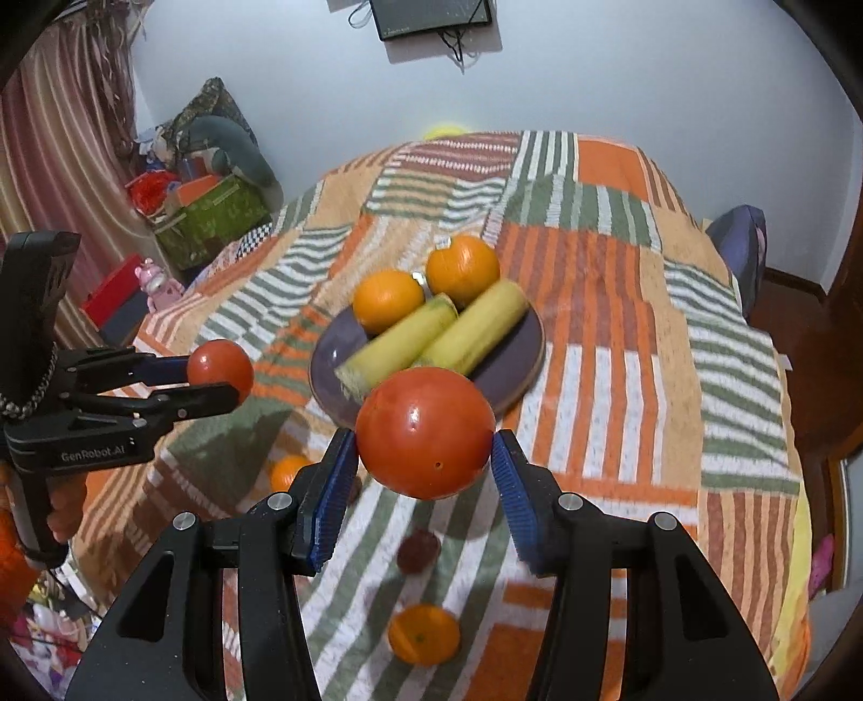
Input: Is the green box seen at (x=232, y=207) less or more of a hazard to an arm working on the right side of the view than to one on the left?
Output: less
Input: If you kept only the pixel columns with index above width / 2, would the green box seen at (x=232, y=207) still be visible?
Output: no
